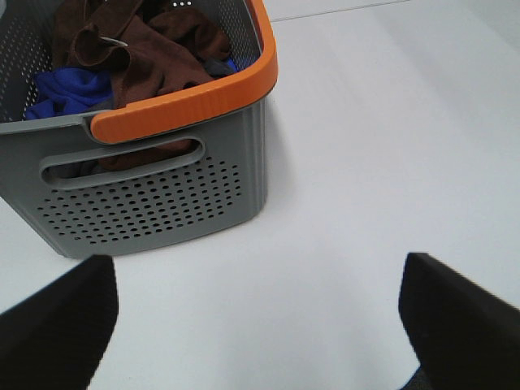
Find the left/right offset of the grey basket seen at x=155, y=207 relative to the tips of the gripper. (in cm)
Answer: The sideways correction needed to align the end effector with the grey basket seen at x=155, y=207 is 8.9 centimetres left.
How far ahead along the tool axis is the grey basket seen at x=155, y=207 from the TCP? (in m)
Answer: In the gripper's forward direction, the gap from the tips to the grey basket seen at x=155, y=207 measures 0.227 metres.
